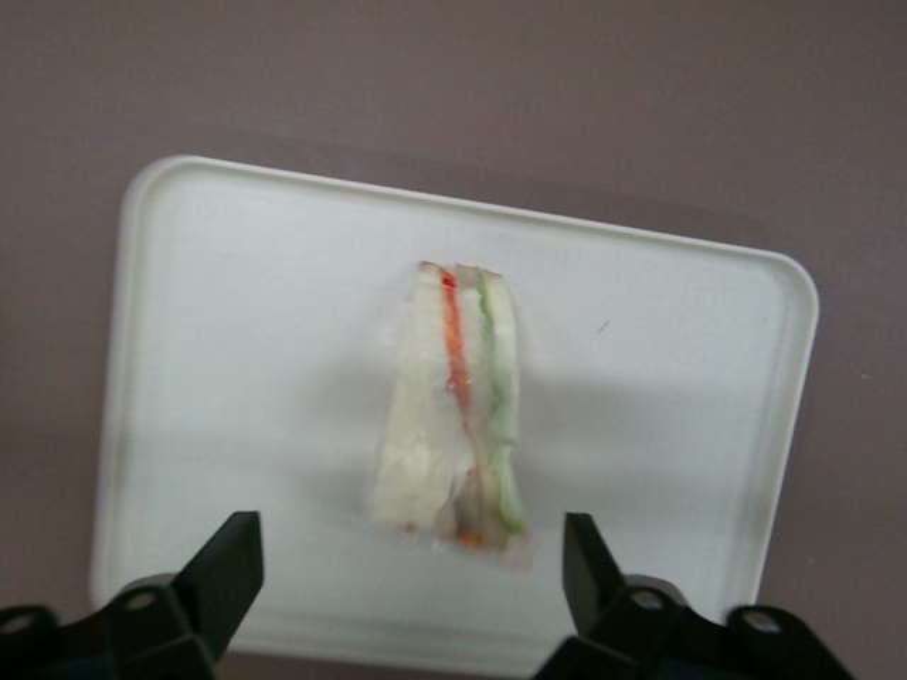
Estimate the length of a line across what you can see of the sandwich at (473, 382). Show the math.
True span ≈ 15.1 cm
Edge pixels: (443, 542), (495, 273)
Span in pixels = √((495 - 443)² + (542 - 273)²) = 274 px
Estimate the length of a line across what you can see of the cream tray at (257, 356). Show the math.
True span ≈ 38.6 cm
Edge pixels: (107, 386), (778, 495)
Span in pixels = √((778 - 107)² + (495 - 386)²) = 680 px
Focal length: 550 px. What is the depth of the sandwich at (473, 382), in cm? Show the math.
Distance from the camera = focal length × true span / span in pixels = 550 × 15.1 / 274 = 30.3 cm
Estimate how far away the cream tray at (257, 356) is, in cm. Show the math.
Distance from the camera = focal length × true span / span in pixels = 550 × 38.6 / 680 = 31.2 cm
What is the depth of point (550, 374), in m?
0.31
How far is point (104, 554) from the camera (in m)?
0.30
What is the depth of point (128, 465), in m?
0.30
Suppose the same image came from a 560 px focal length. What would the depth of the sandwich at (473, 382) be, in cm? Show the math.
Distance from the camera = focal length × true span / span in pixels = 560 × 15.1 / 274 = 30.9 cm
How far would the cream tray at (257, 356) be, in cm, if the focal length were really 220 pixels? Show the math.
Distance from the camera = focal length × true span / span in pixels = 220 × 38.6 / 680 = 12.5 cm
